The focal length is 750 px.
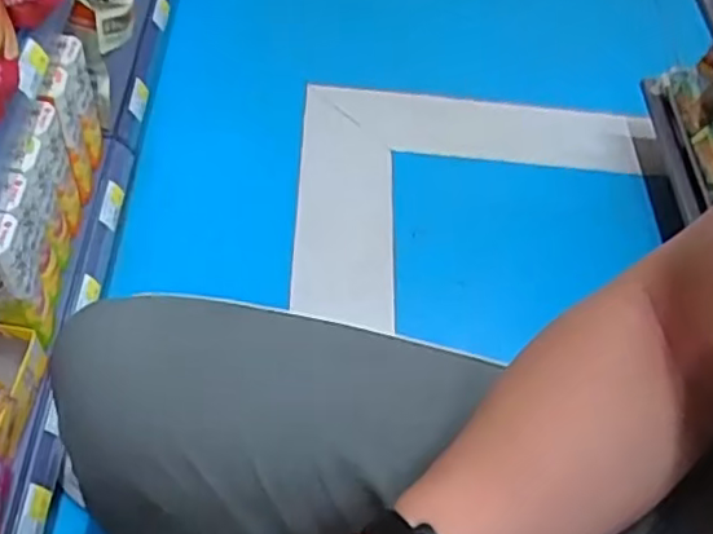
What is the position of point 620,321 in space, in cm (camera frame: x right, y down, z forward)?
(14.4, 3.0, 43.0)

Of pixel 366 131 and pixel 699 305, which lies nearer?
pixel 699 305

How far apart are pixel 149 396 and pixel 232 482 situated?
9.0cm

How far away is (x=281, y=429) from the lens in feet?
1.563

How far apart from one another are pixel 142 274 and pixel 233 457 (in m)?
1.341

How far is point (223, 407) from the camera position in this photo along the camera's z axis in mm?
492

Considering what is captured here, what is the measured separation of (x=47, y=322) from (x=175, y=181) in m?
0.953

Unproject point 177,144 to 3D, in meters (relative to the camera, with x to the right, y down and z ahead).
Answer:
(-0.432, -0.296, 1.772)

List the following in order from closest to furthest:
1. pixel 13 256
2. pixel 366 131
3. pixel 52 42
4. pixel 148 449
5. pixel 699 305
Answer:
pixel 699 305
pixel 148 449
pixel 13 256
pixel 52 42
pixel 366 131

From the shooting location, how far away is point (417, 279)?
5.276 ft

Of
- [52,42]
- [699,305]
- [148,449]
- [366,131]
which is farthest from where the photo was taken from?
[366,131]

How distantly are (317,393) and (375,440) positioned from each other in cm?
5.0

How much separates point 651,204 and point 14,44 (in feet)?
4.325

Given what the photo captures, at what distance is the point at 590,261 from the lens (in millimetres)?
1690

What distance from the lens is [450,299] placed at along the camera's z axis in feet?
5.411

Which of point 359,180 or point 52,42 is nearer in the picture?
point 52,42

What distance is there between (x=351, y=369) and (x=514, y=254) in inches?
46.09

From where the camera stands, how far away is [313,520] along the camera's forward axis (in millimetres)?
458

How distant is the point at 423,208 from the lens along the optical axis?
1.538 m

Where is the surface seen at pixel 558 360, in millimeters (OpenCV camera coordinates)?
(112, 53, 431)

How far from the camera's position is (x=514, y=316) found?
1.691 meters

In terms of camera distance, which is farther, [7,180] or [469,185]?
[469,185]

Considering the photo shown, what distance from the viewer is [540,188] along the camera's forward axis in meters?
1.568
